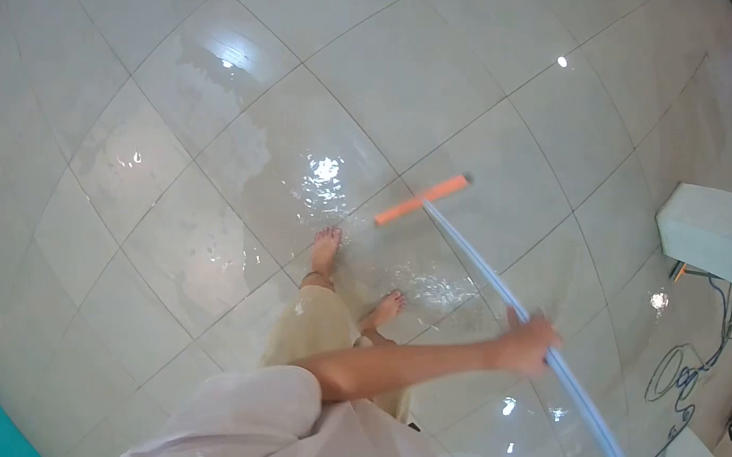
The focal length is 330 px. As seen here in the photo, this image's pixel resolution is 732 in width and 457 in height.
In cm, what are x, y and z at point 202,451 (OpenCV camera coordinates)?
(-10.5, 14.5, 15.5)

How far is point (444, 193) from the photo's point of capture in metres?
1.202

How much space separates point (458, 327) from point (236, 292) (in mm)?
953

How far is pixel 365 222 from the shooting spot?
125.9 centimetres

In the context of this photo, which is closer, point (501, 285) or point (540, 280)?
point (501, 285)

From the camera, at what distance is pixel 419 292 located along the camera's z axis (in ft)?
4.281

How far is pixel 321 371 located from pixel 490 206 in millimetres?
1128

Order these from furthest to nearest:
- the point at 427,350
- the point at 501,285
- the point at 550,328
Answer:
the point at 501,285
the point at 550,328
the point at 427,350

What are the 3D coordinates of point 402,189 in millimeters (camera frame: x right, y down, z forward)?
(141, -149, 1239)

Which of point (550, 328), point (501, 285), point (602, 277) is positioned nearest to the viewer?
point (550, 328)

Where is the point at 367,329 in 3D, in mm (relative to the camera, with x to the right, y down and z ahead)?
(11, 385, 1202)

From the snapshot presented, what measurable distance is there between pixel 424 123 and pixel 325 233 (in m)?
0.566

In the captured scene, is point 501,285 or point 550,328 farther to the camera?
point 501,285

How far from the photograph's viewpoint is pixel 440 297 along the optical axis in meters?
1.309

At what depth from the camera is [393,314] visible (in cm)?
128.9

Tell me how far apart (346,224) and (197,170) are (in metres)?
0.655

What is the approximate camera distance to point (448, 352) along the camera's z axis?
0.362 meters

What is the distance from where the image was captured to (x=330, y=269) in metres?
1.248

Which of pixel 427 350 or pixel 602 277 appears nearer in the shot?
pixel 427 350

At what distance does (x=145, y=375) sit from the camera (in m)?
1.274

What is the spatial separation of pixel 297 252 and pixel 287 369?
954 millimetres

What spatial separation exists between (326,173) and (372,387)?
981 millimetres

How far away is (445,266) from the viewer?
4.283ft
